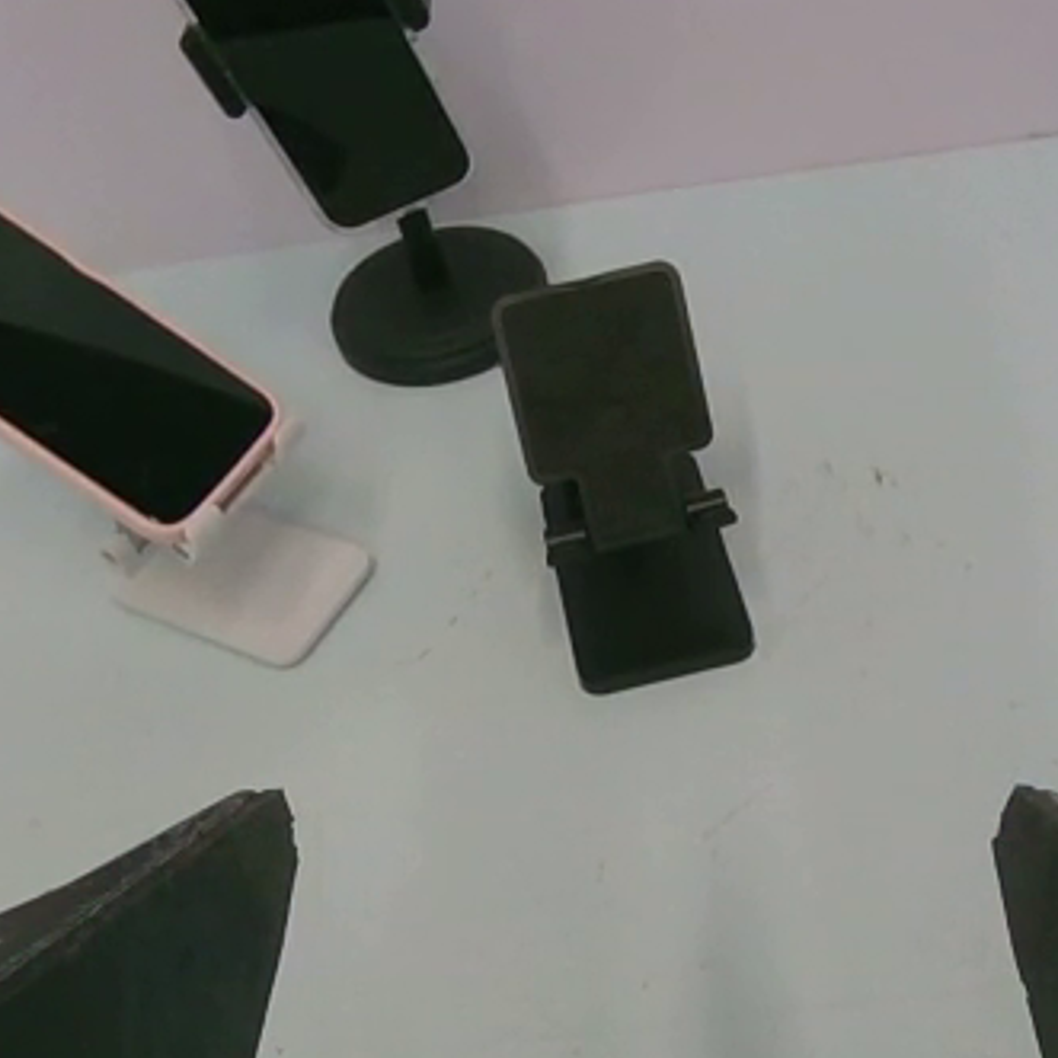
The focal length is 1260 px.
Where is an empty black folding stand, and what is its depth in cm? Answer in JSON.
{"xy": [631, 513], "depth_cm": 45.2}
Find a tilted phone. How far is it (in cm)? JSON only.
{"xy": [65, 359], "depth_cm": 45.6}
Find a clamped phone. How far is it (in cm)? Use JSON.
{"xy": [302, 46], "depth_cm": 47.9}
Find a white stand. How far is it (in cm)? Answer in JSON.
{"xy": [270, 586], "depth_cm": 53.3}
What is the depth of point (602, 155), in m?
0.66
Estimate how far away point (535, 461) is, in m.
0.45
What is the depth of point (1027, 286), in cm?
59.2
